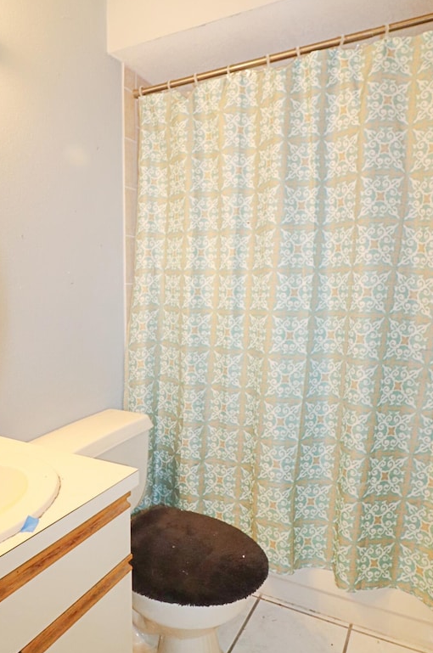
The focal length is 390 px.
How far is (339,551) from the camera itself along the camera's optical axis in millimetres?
1342

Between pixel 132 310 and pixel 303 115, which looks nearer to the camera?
pixel 303 115

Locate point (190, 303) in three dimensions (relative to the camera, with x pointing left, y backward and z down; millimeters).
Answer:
(101, -1508, -91)

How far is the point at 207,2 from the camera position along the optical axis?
1200 mm

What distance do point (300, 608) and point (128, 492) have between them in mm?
1134

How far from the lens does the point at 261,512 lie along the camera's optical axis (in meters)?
1.41

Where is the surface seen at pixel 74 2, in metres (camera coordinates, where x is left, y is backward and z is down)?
(0.47, -1.25, -1.07)

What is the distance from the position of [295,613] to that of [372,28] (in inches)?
83.6

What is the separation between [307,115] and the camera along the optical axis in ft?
4.17

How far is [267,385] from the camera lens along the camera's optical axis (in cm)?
135

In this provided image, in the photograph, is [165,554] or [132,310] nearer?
[165,554]

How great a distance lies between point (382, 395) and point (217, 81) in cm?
125

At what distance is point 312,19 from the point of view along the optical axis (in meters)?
1.21

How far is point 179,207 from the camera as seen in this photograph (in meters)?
1.53

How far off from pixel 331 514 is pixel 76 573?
3.12 feet

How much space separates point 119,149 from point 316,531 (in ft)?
5.30

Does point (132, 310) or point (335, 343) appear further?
point (132, 310)

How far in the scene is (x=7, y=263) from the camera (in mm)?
1116

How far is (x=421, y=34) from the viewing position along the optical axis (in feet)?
3.75

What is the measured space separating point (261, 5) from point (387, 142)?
0.56 meters

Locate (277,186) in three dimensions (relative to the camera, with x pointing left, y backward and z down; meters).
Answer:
(-0.21, -1.30, -0.48)
